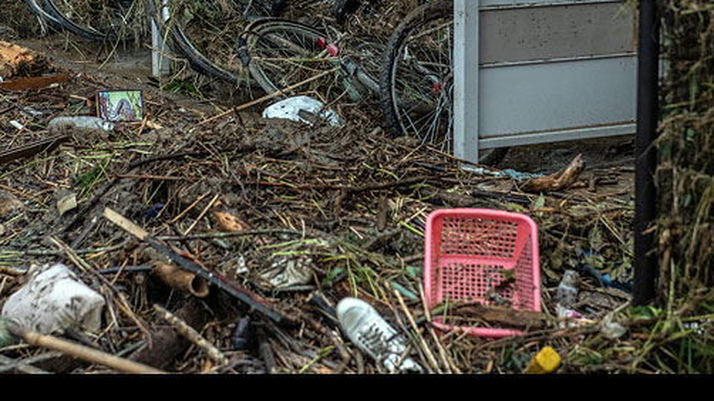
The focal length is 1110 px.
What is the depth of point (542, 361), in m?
3.107
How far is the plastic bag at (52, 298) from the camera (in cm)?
356.1
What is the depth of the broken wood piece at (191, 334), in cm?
342.6
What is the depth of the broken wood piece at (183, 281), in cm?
359.8
